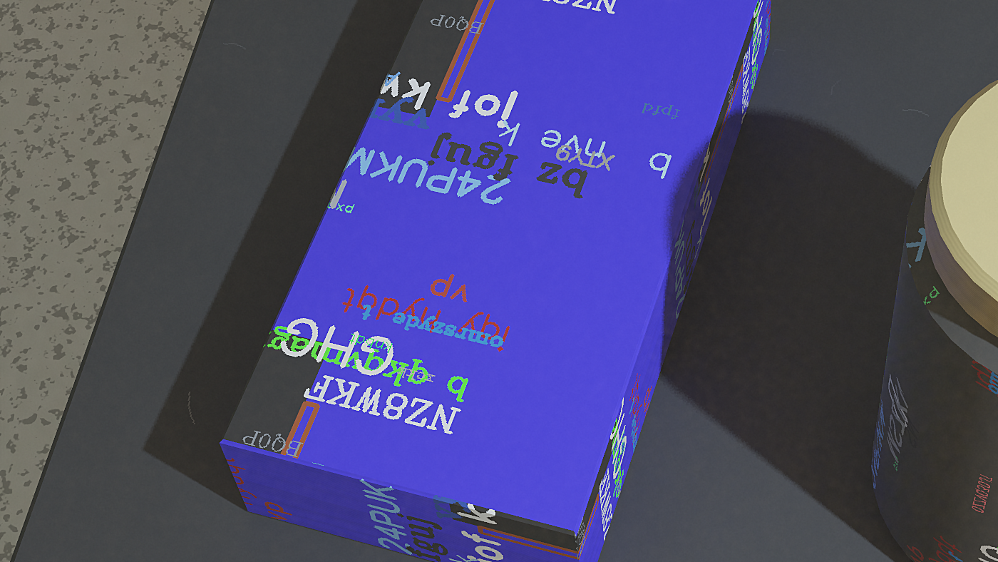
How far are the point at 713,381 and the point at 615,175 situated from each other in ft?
0.19

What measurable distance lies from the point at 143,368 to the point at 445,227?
92 mm

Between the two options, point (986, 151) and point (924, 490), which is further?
point (924, 490)

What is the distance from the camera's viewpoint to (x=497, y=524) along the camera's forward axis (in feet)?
1.47

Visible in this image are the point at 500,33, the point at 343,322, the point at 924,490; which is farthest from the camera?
the point at 500,33

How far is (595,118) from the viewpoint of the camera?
50.2 centimetres

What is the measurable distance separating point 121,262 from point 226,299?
0.03 metres

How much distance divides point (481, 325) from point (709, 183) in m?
0.08

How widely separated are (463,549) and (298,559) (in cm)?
4.4

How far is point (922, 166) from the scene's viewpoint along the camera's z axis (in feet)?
1.74

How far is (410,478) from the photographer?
45.0 cm

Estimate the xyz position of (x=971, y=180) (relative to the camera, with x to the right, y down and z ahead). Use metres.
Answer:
(0.091, -0.019, 0.378)

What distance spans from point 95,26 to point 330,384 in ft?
3.88

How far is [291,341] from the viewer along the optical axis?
473mm

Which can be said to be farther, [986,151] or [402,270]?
[402,270]

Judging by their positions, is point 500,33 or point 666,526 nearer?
point 666,526

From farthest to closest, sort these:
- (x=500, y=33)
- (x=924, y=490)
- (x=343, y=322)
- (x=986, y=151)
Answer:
(x=500, y=33)
(x=343, y=322)
(x=924, y=490)
(x=986, y=151)

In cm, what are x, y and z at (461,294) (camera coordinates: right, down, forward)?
(-0.9, 0.3, 47.6)

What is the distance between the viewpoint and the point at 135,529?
1.608 feet

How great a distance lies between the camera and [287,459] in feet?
1.50

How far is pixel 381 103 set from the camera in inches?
20.12

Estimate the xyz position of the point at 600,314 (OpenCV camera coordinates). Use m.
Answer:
(0.024, 0.008, 0.470)

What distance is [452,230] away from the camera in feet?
1.60
